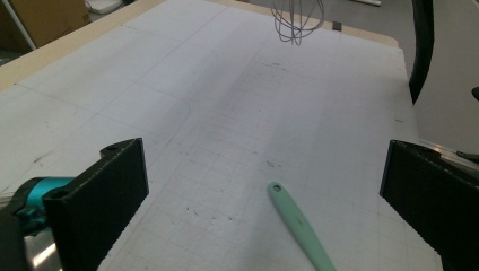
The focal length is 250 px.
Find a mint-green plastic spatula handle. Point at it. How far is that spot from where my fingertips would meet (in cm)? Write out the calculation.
Where the fingertips would meet: pixel (260, 151), depth ≈ 11.4 cm
Mint-green plastic spatula handle: pixel (292, 215), depth ≈ 21.9 cm
Ahead = object depth - fingertip depth = 21.9 - 11.4 = 10.5 cm
Right of the fingertips ≈ 3.7 cm
Down from the fingertips ≈ 6.4 cm
Total distance = sqrt(ahead^2 + right^2 + down^2) = sqrt(10.5^2 + 3.7^2 + 6.4^2) = 12.8 cm
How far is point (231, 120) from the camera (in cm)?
30.4
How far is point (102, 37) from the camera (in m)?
0.415
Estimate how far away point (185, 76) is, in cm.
35.8
